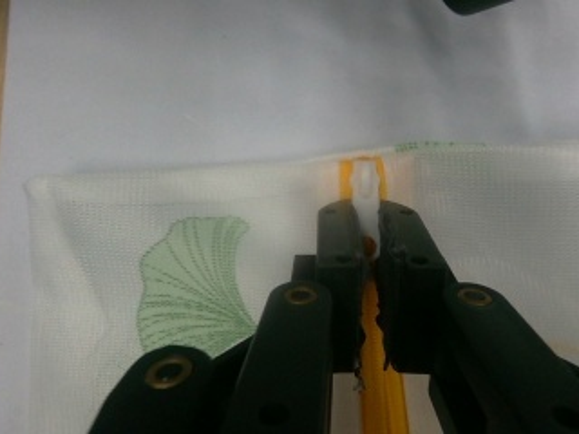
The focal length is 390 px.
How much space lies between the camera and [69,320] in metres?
0.125

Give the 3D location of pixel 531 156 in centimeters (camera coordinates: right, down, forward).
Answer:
(7.7, -1.9, 11.9)

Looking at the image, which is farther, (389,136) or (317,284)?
(389,136)

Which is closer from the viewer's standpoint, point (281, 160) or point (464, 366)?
point (464, 366)

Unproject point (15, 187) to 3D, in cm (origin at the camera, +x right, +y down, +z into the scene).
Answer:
(-8.4, -0.9, 12.8)

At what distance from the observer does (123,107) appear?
0.432ft

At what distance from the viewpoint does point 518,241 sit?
0.106 meters

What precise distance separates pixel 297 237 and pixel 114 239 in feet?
0.197

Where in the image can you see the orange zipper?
(380, 360)

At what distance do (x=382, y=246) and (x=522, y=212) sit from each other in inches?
1.88

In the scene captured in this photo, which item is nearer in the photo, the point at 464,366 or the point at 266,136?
the point at 464,366

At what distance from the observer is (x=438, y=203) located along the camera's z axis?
0.108 m

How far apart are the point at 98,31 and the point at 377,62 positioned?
94 mm

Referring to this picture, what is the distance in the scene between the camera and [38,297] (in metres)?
0.125

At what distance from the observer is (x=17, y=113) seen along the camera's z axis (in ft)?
0.436

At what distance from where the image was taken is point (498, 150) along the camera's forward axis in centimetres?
12.0

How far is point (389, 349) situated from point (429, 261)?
2.0cm

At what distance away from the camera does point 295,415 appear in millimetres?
49
